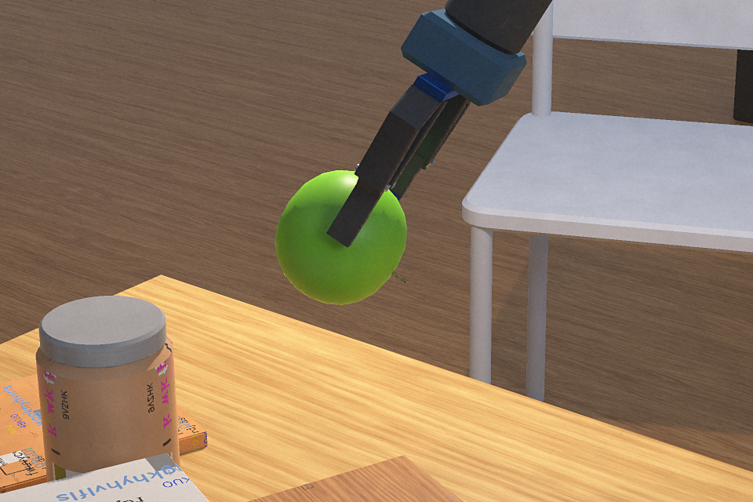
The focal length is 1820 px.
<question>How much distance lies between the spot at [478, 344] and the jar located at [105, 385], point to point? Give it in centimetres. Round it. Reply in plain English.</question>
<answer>The segment joining the spot at [478, 344] and the jar located at [105, 385] has a length of 135 cm.</answer>
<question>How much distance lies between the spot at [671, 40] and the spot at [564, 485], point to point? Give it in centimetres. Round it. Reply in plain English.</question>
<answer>The segment joining the spot at [671, 40] and the spot at [564, 485] has a length of 147 cm.</answer>
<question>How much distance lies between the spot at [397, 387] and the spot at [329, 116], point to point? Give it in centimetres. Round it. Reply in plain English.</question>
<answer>The segment joining the spot at [397, 387] and the spot at [329, 116] has a length of 286 cm.</answer>
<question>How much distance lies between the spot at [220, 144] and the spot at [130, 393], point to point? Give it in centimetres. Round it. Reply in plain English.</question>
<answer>The segment joining the spot at [220, 144] and the spot at [130, 393] has a length of 293 cm.</answer>
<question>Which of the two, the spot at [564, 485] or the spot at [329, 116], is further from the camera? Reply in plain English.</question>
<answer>Out of the spot at [564, 485] and the spot at [329, 116], the one further from the camera is the spot at [329, 116].</answer>
